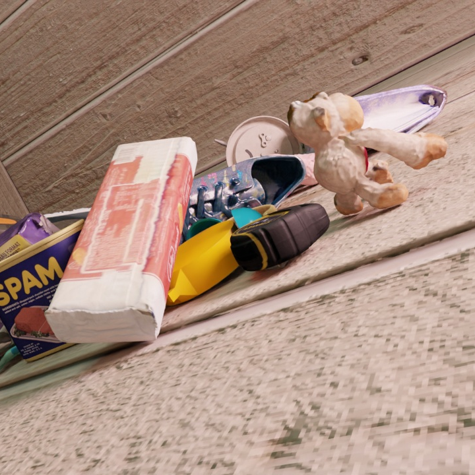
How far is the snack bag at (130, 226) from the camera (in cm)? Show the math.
Endpoints: (142, 142), (98, 342)
True span ≈ 16.4 cm
Span in the image = √((142 - 98)² + (342 - 142)²) = 205 px
Focal length ≈ 610 px
Depth = focal length · true span / span in the image = 610 · 16.4 / 205 = 48.8 cm
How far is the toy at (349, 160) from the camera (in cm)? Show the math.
Endpoints: (297, 139), (445, 139)
True span ≈ 11.0 cm
Span in the image = 445 - 297 = 148 px
Depth = focal length · true span / span in the image = 610 · 11.0 / 148 = 45.3 cm
